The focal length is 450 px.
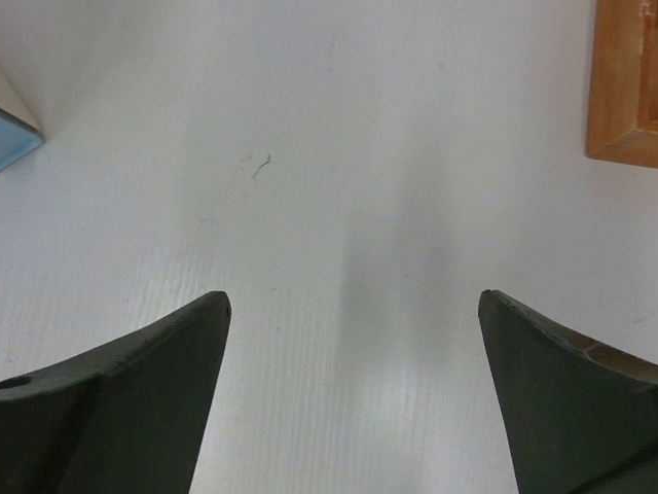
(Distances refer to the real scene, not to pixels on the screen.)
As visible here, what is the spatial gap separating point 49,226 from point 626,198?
0.338m

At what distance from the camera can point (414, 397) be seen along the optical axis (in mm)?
246

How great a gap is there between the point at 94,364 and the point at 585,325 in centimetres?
25.1

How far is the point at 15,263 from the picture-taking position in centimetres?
26.3

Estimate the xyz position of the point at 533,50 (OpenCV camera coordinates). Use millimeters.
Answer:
(125, -120, 263)

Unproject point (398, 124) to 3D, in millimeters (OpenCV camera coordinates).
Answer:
(42, -73, 262)

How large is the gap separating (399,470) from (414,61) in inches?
9.34

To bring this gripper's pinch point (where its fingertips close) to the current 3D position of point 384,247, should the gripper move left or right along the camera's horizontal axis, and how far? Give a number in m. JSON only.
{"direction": "right", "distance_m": 0.024}

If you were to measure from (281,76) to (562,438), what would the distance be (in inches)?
9.50

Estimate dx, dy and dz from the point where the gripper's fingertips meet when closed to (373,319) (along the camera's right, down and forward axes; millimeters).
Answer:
(18, 24, 102)

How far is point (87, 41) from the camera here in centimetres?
27.5

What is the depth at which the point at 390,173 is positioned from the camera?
10.20 inches

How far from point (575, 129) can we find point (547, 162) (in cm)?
2.7

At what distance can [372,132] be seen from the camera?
0.860 feet

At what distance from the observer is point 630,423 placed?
0.213 ft

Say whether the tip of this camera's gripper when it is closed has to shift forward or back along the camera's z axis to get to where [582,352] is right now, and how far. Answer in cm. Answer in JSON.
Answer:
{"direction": "back", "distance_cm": 6.2}

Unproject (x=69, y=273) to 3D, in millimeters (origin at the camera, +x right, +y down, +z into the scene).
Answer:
(-147, 15, 261)

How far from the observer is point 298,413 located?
24.8cm

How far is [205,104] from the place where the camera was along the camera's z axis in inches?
10.55

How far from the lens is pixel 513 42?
26.4 centimetres

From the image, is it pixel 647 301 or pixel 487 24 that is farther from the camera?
pixel 487 24

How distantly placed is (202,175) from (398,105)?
4.83 inches

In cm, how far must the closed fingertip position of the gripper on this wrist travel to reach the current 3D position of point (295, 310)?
10.9
